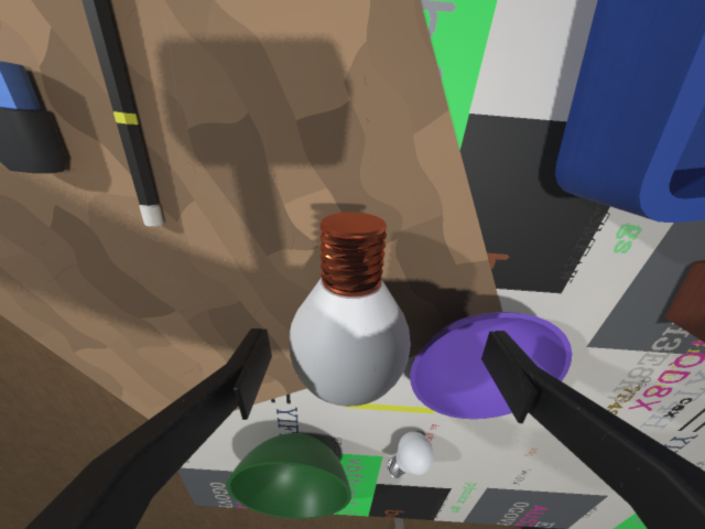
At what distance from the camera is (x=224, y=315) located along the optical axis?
0.512 ft

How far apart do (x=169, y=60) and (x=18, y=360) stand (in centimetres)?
191.8

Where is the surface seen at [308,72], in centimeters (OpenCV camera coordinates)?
(-1.7, -7.3, 9.8)

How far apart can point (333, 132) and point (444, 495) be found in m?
0.348

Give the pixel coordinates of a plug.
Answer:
[25,127]

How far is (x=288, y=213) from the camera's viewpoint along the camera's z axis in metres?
0.124

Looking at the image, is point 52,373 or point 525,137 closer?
point 525,137

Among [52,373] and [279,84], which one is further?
[52,373]

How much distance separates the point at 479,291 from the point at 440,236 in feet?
0.140

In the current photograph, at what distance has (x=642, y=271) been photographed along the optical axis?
0.443 ft

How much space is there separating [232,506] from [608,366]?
1.273 ft

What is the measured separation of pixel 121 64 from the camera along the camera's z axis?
94mm

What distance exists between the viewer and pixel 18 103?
9.5cm

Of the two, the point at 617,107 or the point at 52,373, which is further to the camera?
the point at 52,373

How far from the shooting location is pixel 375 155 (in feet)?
0.364

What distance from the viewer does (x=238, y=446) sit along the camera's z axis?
0.750 feet

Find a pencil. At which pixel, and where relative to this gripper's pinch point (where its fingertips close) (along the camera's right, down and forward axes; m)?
(123, 106), offset (-0.099, -0.096, -0.013)

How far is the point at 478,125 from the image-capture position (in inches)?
4.13

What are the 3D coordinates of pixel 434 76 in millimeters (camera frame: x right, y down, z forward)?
(31, -72, 97)

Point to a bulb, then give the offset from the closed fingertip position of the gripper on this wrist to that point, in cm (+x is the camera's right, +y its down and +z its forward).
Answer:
[350, 317], offset (-1.1, -1.4, -1.5)

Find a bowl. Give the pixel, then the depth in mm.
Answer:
(463, 370), 168 mm
